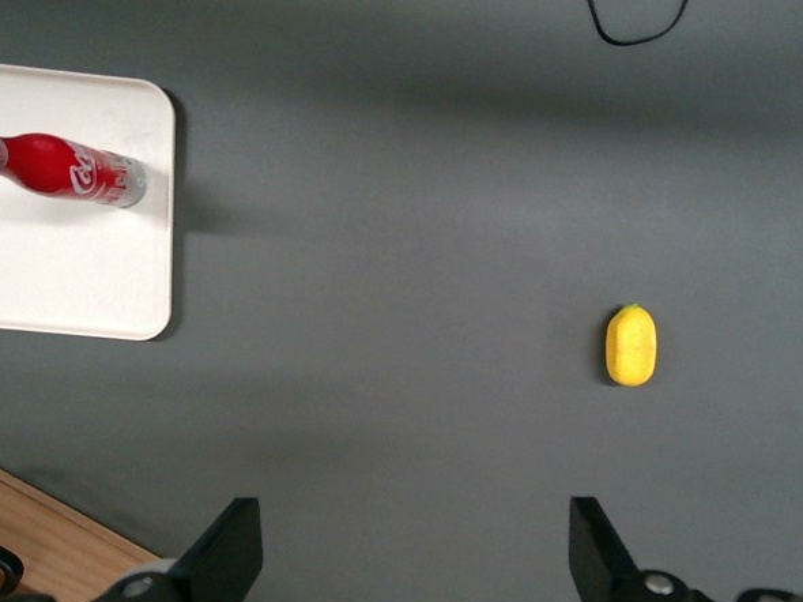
[INFO] jaws-to-bottle translation: left 309 millimetres, up 149 millimetres, forward 281 millimetres
